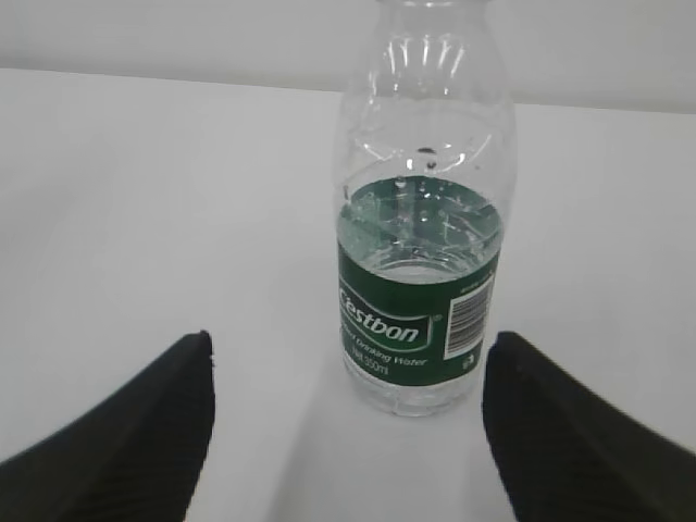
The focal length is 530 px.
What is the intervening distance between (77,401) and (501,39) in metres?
0.388

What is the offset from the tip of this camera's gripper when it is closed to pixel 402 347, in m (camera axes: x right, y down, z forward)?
(0.019, 0.012, 0.064)

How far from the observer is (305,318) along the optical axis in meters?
0.268

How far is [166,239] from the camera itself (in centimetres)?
31.9

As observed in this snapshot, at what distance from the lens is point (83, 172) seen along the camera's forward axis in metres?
0.379

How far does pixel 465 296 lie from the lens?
0.172m

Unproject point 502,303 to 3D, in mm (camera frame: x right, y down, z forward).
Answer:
(78, 32, 272)

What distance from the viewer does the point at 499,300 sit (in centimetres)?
27.4

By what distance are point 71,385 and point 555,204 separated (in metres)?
0.284

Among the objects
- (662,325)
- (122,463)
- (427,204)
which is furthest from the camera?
(662,325)

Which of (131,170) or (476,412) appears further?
(131,170)

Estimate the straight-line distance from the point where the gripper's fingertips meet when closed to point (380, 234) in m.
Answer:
0.054

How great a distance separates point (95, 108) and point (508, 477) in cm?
46.1

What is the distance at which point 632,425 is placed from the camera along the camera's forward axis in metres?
0.081

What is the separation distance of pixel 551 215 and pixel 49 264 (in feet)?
0.968

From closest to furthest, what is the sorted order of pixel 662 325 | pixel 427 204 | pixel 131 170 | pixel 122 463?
pixel 122 463, pixel 427 204, pixel 662 325, pixel 131 170

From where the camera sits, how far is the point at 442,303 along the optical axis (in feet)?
0.558

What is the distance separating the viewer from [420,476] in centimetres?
20.3

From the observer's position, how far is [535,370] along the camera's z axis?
0.098 meters

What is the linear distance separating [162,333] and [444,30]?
32.4 cm

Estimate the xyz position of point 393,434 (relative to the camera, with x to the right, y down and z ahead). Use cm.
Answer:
(1.7, 7.8, 21.7)

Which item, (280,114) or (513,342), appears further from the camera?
(280,114)

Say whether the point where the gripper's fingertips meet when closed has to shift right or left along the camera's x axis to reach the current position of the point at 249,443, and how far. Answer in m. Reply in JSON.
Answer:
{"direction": "left", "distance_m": 0.039}

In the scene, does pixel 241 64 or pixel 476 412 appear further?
pixel 241 64

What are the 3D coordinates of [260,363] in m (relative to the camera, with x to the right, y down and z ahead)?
(-0.042, 0.057, 0.247)

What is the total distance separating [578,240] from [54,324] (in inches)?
11.19

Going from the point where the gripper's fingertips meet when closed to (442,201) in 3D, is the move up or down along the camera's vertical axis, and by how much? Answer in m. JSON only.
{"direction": "up", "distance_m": 0.038}
